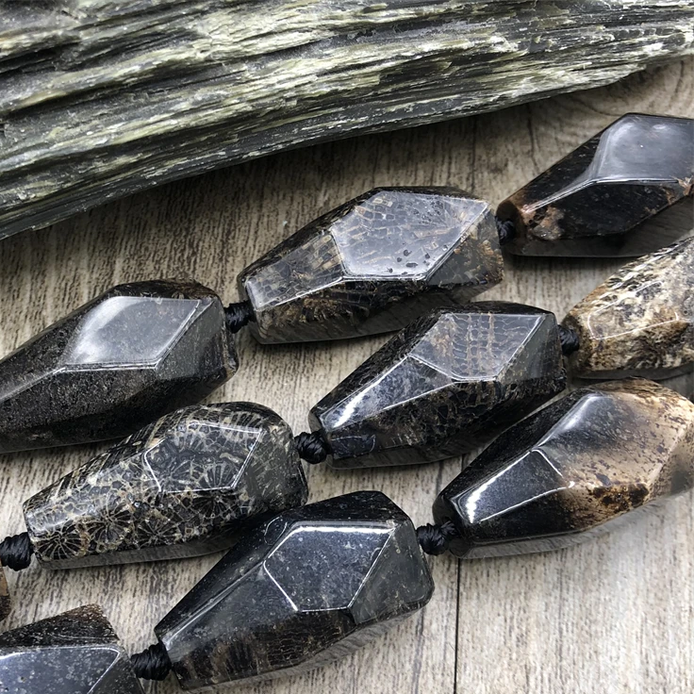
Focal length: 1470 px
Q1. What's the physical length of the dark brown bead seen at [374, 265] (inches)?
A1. approx. 1.3 in

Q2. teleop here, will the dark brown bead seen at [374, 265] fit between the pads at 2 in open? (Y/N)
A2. Y

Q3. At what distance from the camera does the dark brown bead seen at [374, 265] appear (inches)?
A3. approx. 7.4 in

